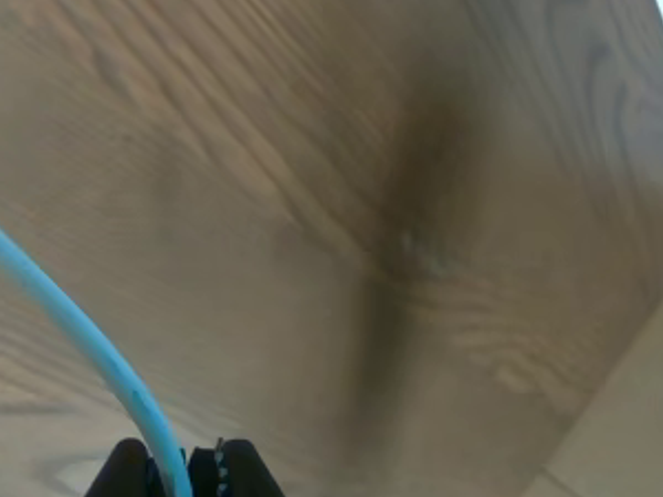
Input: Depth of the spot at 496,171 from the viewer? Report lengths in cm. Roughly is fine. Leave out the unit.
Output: 64
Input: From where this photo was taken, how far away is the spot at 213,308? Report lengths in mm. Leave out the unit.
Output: 485
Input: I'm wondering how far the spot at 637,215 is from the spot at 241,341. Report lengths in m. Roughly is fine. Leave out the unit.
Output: 0.53
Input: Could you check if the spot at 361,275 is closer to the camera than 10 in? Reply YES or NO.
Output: NO
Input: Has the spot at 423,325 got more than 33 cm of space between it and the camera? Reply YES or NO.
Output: YES
